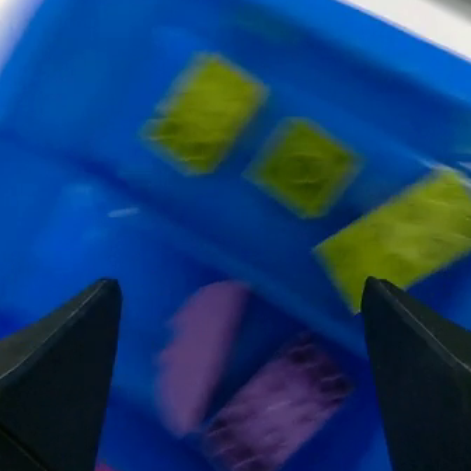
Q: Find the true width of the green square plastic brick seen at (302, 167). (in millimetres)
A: 38 millimetres wide.
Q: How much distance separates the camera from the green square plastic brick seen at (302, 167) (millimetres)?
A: Maybe 239 millimetres.
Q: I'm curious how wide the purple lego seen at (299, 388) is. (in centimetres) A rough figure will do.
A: Close to 3 centimetres.
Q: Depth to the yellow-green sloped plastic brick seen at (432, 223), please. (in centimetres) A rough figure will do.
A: Approximately 22 centimetres.
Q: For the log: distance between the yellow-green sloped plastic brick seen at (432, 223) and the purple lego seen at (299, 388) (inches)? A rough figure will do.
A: roughly 3 inches
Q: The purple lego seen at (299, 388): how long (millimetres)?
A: It measures roughly 65 millimetres.
